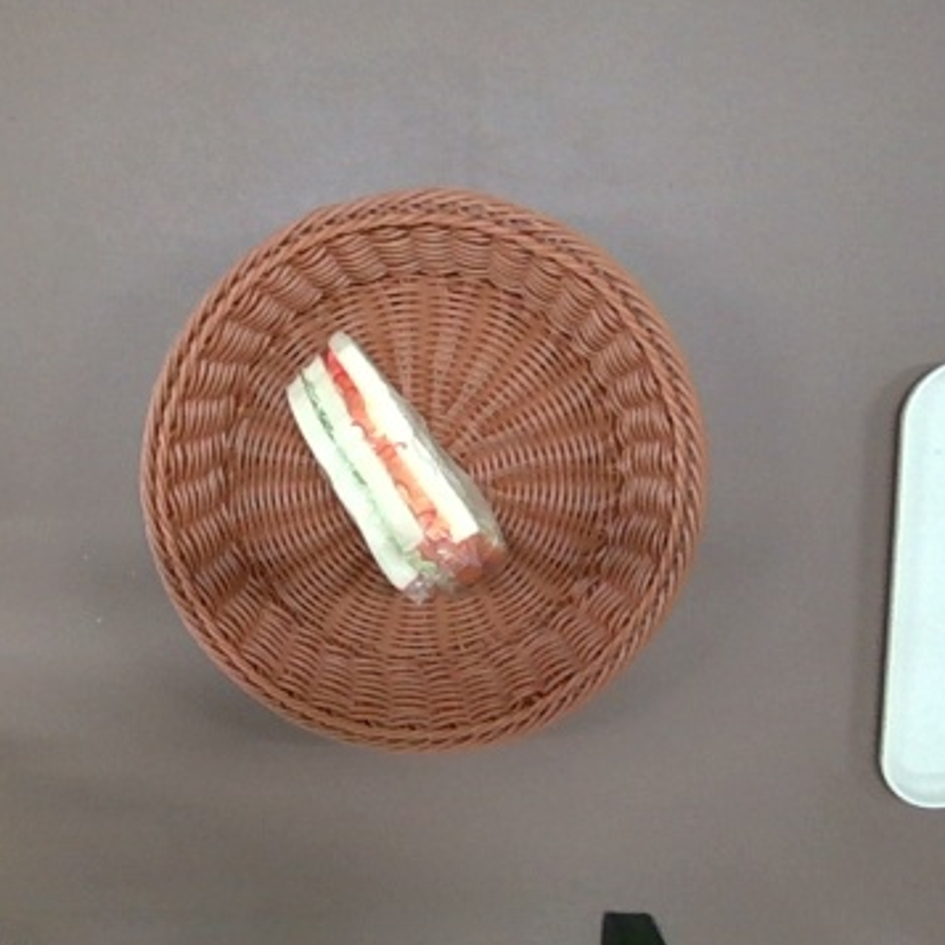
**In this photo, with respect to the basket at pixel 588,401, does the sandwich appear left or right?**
left

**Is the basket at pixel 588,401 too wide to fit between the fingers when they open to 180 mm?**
yes

